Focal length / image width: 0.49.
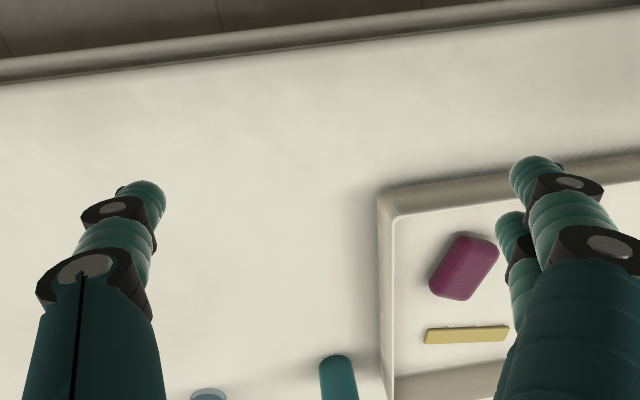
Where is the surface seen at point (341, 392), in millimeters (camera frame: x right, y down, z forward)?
(29, 256, 432)

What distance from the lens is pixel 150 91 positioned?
11.48 inches

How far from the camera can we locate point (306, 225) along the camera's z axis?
0.38 meters

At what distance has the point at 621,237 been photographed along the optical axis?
69mm

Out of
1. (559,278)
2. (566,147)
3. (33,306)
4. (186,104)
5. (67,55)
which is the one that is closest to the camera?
(559,278)

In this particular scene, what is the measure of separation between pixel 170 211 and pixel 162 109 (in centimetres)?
10.9

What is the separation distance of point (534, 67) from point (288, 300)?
0.38m

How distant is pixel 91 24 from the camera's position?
912 millimetres

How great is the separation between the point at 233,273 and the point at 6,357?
0.32 meters

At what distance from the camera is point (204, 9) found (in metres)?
0.92

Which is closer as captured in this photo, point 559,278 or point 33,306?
point 559,278

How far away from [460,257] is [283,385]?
0.34 m

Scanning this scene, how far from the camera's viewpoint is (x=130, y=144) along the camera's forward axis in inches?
12.26

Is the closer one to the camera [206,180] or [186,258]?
[206,180]

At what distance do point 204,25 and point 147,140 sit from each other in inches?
31.17

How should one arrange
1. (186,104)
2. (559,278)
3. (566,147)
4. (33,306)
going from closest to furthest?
(559,278) < (186,104) < (566,147) < (33,306)

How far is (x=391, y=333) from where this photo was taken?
1.274 ft

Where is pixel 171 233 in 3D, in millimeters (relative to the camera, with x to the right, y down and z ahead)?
(-165, 37, 361)

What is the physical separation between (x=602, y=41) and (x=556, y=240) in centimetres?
36.5

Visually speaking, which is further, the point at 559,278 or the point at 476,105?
the point at 476,105

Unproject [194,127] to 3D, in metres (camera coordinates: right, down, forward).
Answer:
(-0.120, -0.069, 0.310)

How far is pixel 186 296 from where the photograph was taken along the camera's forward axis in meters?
0.41

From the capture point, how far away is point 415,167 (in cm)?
35.5
